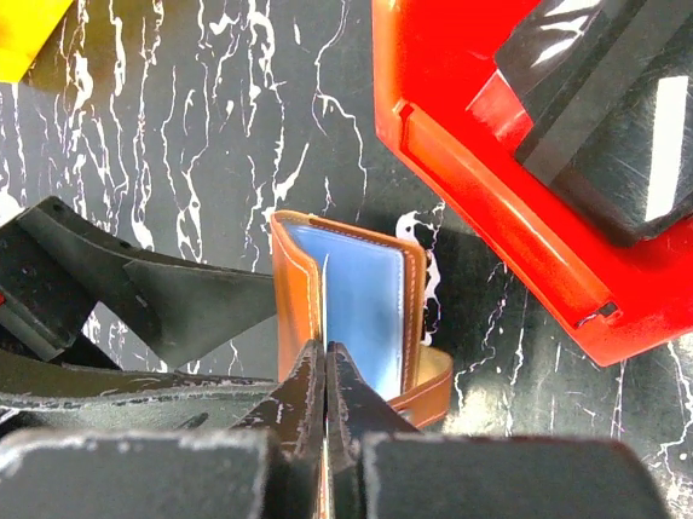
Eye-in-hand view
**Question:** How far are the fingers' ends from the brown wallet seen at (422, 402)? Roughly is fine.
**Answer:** 5cm

